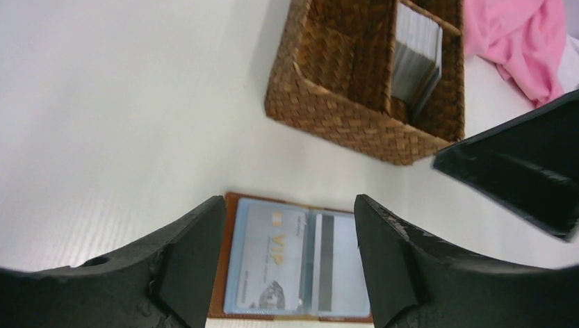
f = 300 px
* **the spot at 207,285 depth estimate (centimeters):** 11.7
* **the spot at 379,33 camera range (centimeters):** 32.8
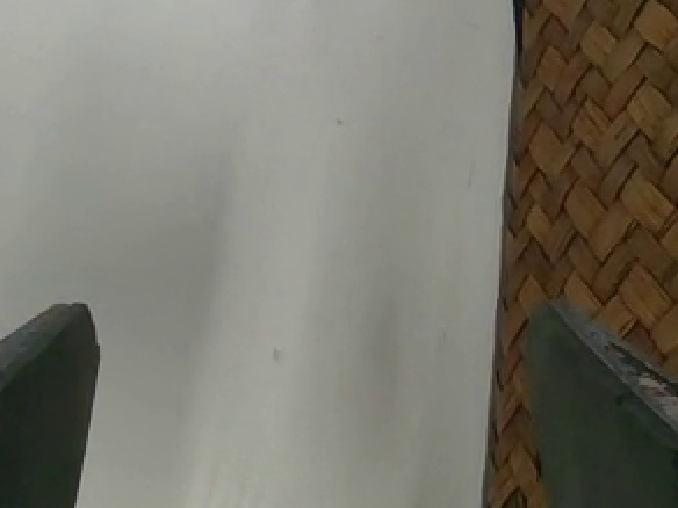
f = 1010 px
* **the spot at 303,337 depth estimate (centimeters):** 23.1
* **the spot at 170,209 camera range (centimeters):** 22.0
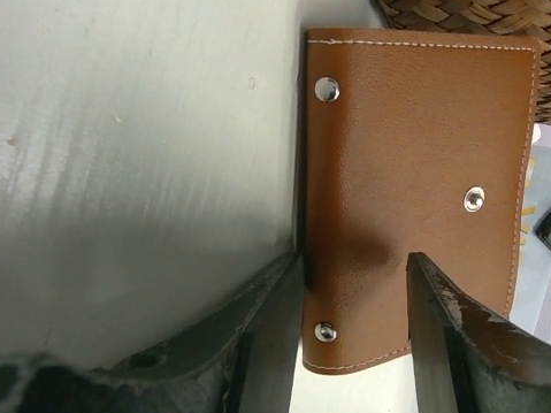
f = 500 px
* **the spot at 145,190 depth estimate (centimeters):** 9.3
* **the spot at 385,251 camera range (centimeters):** 15.2
